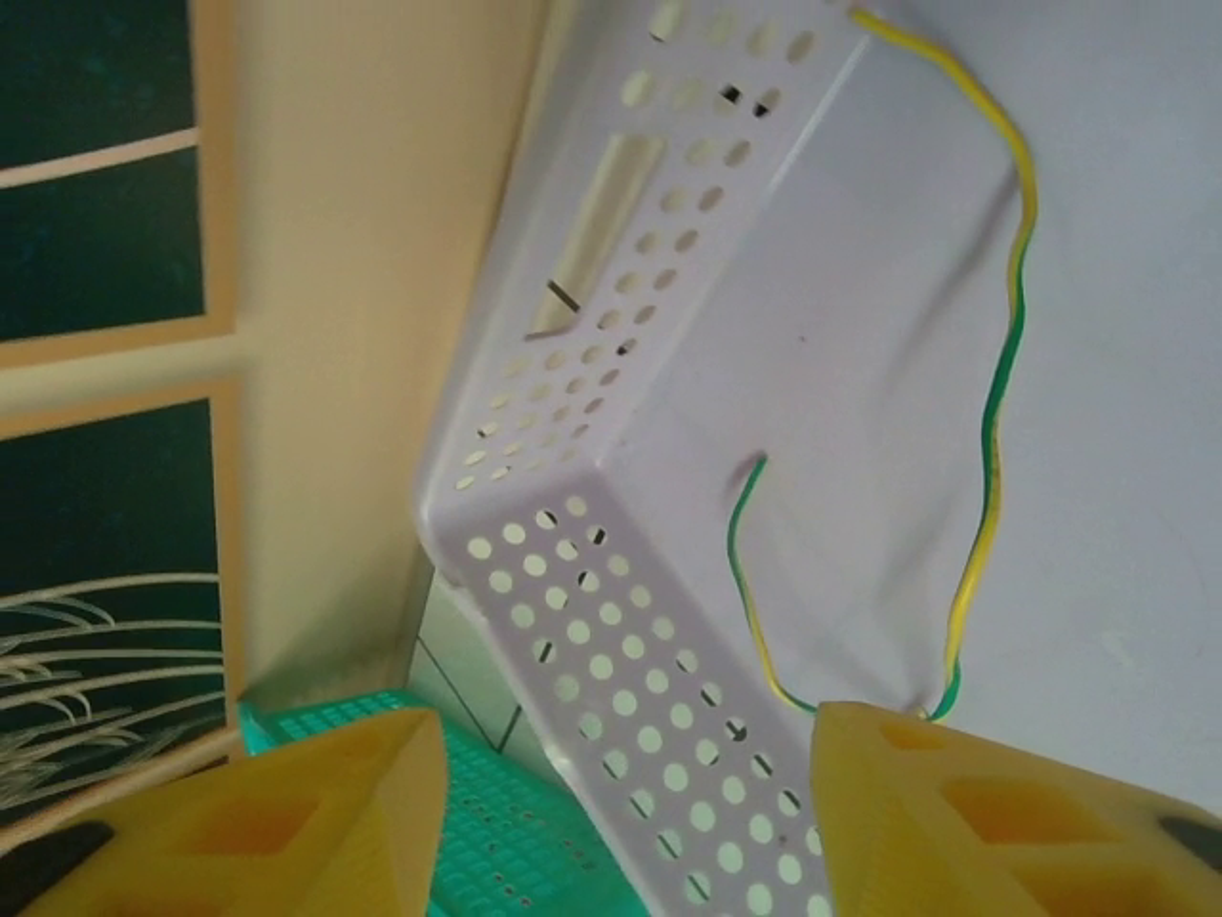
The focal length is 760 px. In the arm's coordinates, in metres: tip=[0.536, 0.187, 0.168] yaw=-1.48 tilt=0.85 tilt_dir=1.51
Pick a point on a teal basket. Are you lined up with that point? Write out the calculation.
Teal basket: pixel (524, 851)
Spot straight below the gripper: (1069, 463)
Gap right in the picture ≈ -0.184 m
Gap up in the picture ≈ -0.232 m
Picture right, in the arm's axes = (cos(yaw), sin(yaw)) = (cos(-1.48), sin(-1.48)) = (0.091, -0.996)
Picture up, in the arm's axes = (-sin(yaw), cos(yaw)) = (0.996, 0.091)
Move = gap right * picture right + gap up * picture up = -0.184 * (0.091, -0.996) + (-0.232) * (0.996, 0.091) = (-0.248, 0.162) m
Target = tip + move = (0.536, 0.187) + (-0.248, 0.162) = (0.288, 0.349) m
Distance to move = sqrt((-0.248)^2 + 0.162^2) = 0.296 m
Lined up (within 0.02 m)? 0.296 >= 0.02, so no
